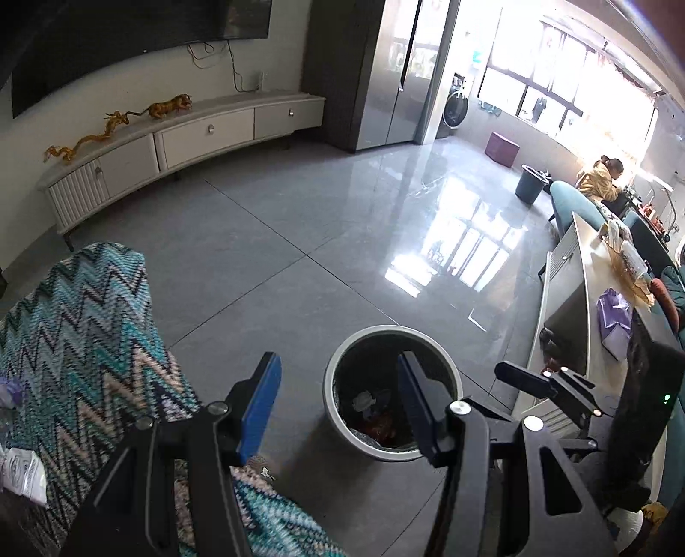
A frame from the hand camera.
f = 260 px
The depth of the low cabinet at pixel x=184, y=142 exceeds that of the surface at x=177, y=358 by 0.40 m.
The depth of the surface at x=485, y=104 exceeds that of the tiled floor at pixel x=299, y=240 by 1.48 m.
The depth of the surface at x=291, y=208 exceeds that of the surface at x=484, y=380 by 0.42 m.
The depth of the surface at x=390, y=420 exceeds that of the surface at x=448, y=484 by 0.47 m.
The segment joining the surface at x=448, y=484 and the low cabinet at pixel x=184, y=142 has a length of 1.50 m.
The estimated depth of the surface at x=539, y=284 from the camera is 1.11 m.
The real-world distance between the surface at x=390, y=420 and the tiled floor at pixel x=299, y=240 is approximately 0.74 m.
